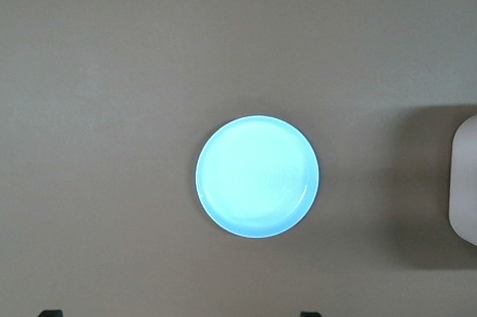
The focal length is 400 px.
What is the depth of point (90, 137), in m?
0.62
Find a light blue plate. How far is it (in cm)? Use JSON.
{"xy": [257, 168], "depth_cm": 61.6}
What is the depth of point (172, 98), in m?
0.61
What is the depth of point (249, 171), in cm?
61.7
